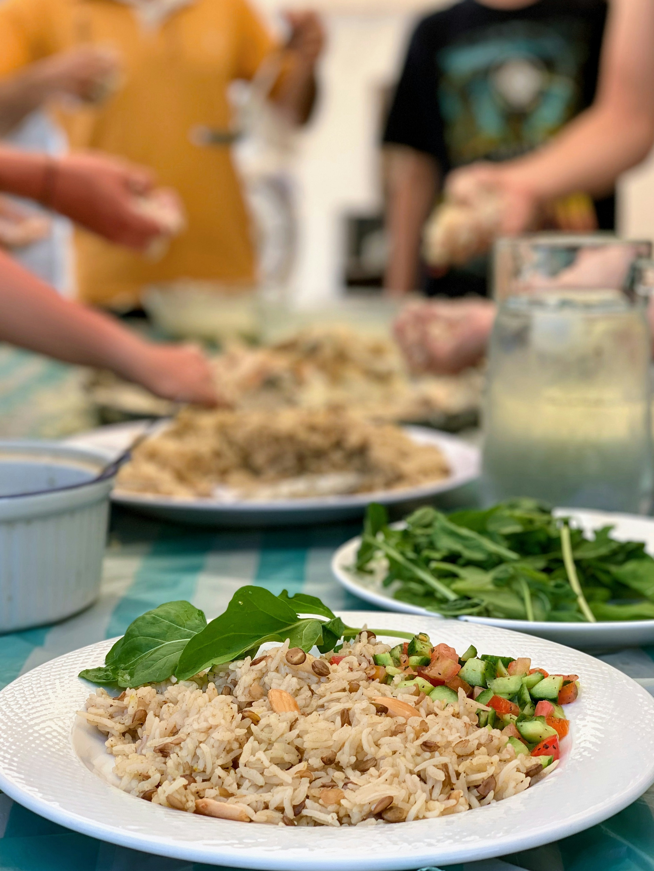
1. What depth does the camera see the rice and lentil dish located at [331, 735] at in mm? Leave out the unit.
594
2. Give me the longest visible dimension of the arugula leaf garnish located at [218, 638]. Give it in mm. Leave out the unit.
146
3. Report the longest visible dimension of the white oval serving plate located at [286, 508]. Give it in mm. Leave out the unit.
261
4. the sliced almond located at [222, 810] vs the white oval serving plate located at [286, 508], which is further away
white oval serving plate
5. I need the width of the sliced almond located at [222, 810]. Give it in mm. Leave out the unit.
7
